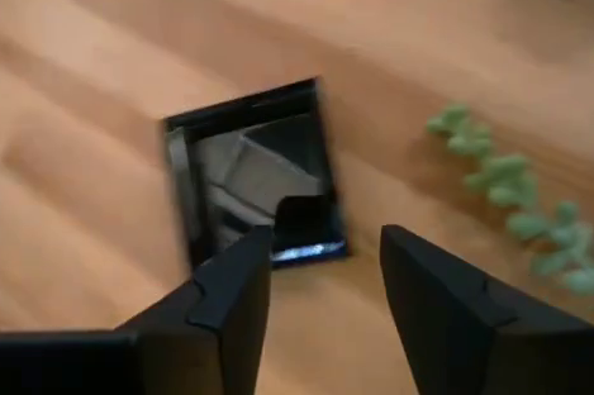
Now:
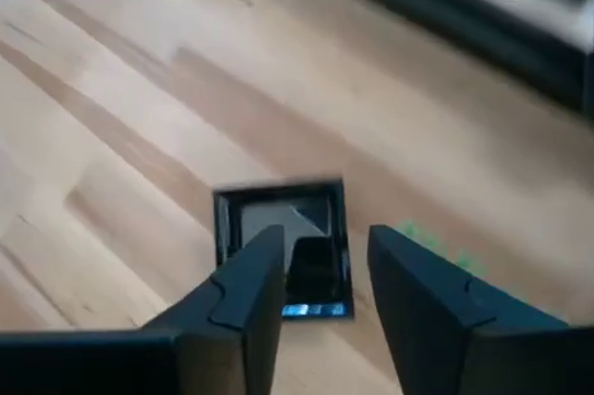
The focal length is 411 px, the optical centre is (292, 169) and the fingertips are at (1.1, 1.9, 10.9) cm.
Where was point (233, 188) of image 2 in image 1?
[187, 115]
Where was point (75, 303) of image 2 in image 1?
[27, 281]
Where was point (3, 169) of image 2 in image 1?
out of view
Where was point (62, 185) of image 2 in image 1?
out of view
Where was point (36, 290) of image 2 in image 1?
out of view
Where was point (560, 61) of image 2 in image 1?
out of view
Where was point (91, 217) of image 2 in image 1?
[33, 180]
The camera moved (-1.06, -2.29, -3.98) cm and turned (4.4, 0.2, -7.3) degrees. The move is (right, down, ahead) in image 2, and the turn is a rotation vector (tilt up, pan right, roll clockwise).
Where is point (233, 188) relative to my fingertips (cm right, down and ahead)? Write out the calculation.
In image 1: (187, 115)
Lens distortion: small
Corrected for the turn = (187, 115) rotated by (-4.4, -0.2, 7.3) degrees = (192, 134)
Parallax in y = 134 - 188 = -54 px
Pixels from centre = 134 - 169 = -35 px
Depth = (focal length · move down - pixels from centre · move ahead) / parallax = (411 · (-2.29) - (-35) · (-3.98)) / (-54) = (-941.19 - 139.3) / (-54) = -1080.49 / (-54) = 20.0 cm
Right of the camera = (x - centre x) · depth / focal length = (233 - 292) · 20.0 / 411 = -2.9 cm
Down from the camera = (y - centre y) · depth / focal length = (188 - 169) · 20.0 / 411 = 0.9 cm
Offset = (right, down, depth) - fingertips = (-2.9, 0.9, 20.0) - (1.1, 1.9, 10.9) = (-4.0, -1.0, 9.1) cm
Would closing now pinch that exact spot? no
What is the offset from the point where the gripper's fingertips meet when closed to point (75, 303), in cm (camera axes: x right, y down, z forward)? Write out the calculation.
In image 1: (27, 281)
Lens distortion: small
Corrected for the turn = (27, 281) rotated by (-4.4, -0.2, 7.3) degrees = (5, 280)
Parallax in x = 5 - 75 = -70 px
Pixels from centre = 5 - 292 = -287 px
Depth = (focal length · move right - pixels from centre · move ahead) / parallax = (411 · (-1.06) - (-287) · (-3.98)) / (-70) = (-435.66 - 1142.26) / (-70) = -1577.92 / (-70) = 22.5 cm
Right of the camera ≈ -12.0 cm
Down from the camera ≈ 7.4 cm
Offset = (right, down, depth) - fingertips = (-12.0, 7.4, 22.5) - (1.1, 1.9, 10.9) = (-13.1, 5.5, 11.6) cm
Would closing now pinch that exact spot? no
